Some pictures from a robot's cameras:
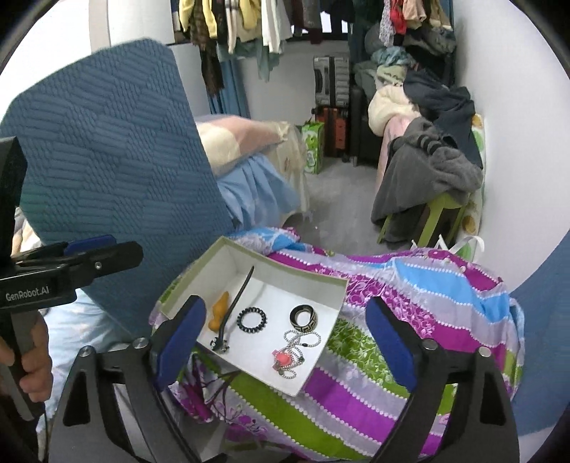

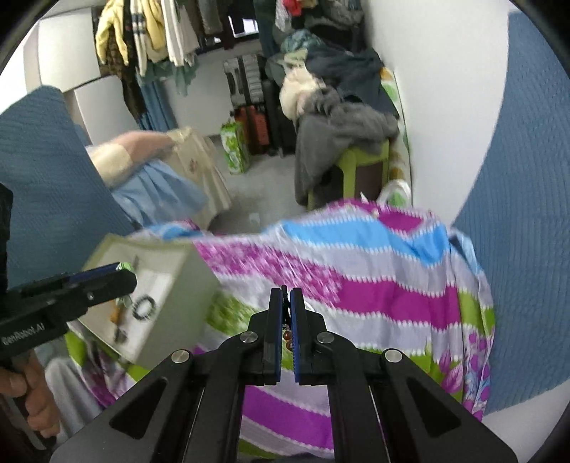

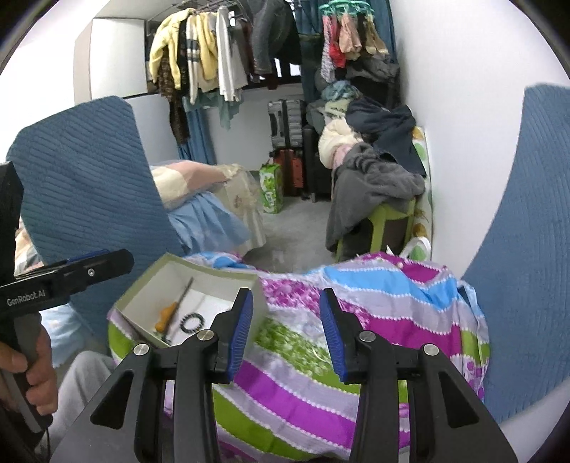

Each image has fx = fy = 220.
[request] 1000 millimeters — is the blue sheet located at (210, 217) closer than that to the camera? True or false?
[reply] true
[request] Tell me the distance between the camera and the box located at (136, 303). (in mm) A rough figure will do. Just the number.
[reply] 359
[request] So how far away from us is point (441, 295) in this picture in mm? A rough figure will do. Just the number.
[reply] 366
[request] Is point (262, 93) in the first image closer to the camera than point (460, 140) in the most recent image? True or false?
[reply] false
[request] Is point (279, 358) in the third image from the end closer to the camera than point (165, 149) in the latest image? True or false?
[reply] true
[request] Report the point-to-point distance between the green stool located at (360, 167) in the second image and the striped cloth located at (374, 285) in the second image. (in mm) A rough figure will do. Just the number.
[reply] 489
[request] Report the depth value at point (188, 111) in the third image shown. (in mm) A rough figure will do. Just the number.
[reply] 1632
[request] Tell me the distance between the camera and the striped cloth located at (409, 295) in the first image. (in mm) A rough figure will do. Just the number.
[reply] 361
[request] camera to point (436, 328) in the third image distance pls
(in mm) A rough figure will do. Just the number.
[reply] 332
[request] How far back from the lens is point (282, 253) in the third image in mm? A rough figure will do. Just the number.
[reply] 1283
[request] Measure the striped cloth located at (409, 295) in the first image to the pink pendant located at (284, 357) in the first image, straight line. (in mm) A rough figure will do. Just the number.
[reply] 260
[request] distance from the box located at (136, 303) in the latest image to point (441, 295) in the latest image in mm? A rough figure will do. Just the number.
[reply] 640
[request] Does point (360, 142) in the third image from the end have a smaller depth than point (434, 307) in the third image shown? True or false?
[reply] false
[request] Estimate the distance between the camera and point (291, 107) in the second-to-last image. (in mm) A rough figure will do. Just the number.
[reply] 1073
